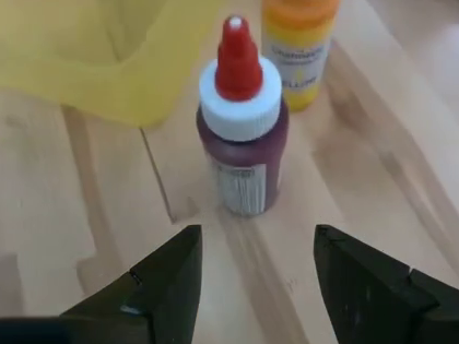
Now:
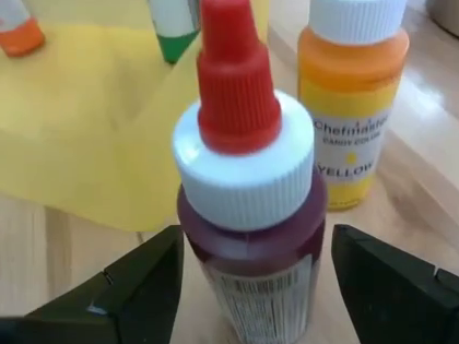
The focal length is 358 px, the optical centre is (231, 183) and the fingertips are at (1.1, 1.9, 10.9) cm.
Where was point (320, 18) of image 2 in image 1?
out of view
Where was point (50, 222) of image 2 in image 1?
[68, 118]
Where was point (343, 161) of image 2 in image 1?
[293, 76]
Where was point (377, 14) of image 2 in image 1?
out of view
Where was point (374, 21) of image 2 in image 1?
out of view
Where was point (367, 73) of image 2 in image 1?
[313, 16]
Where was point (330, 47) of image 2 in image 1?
out of view
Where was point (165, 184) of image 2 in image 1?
[165, 90]
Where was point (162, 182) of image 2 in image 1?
[163, 90]
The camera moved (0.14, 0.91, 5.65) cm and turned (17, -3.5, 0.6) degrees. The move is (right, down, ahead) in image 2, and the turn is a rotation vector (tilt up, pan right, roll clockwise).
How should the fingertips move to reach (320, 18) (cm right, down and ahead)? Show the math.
Match in image 1: out of view, so can't triangulate
Depth ~ 10.2 cm
Right of the camera = (x - centre x) * depth / focal length = (320 - 231) * 10.2 / 358 = 2.5 cm
Down from the camera = (y - centre y) * depth / focal length = (18 - 183) * 10.2 / 358 = -4.7 cm
From the fingertips = (right, down, depth) - fingertips = (2.5, -4.7, 10.2) - (1.1, 1.9, 10.9) = (1.4, -6.6, -0.7) cm
Between the fingers? no
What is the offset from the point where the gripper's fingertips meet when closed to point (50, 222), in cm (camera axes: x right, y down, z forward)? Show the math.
Match in image 1: (68, 118)
Lens distortion: small
Without the rotation = (68, 118) rotated by (-17, 3.5, -0.6) degrees = (95, 227)
Parallax in x = 95 - 50 = 45 px
Pixels from centre = 95 - 231 = -136 px
Depth = (focal length * move right - pixels from centre * move ahead) / parallax = (358 * 0.14 - (-136) * 5.65) / 45 = (50.12 - (-768.4)) / 45 = 818.52 / 45 = 18.2 cm
Right of the camera = (x - centre x) * depth / focal length = (50 - 231) * 18.2 / 358 = -9.2 cm
Down from the camera = (y - centre y) * depth / focal length = (222 - 183) * 18.2 / 358 = 2.0 cm
From the fingertips = (right, down, depth) - fingertips = (-9.2, 2.0, 18.2) - (1.1, 1.9, 10.9) = (-10.3, 0.1, 7.3) cm
Between the fingers? no
